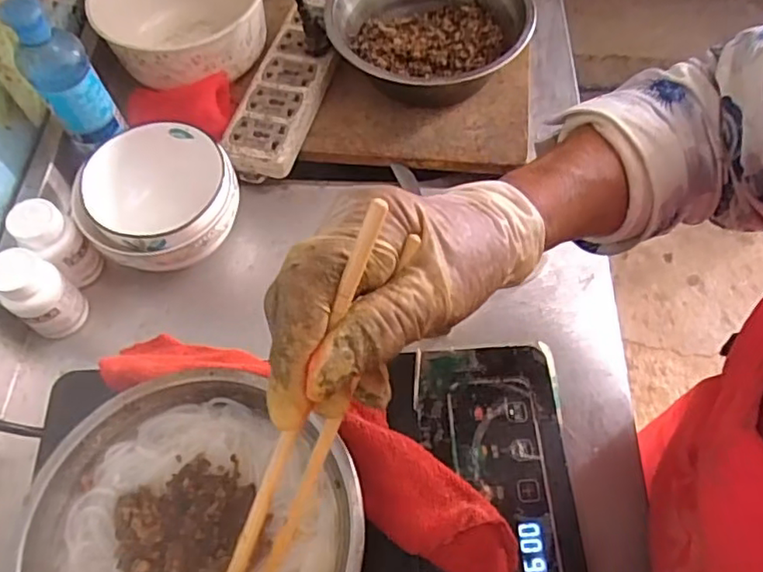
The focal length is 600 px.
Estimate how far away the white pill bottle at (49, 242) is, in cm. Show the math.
Edges: (14, 205), (97, 279)
Physical span ≈ 8.9 cm
Span in the image = sqrt((97 - 14)^2 + (279 - 205)^2) = 111 px
Distance = focal length * physical span / span in the image = 600 * 8.9 / 111 = 48.1 cm
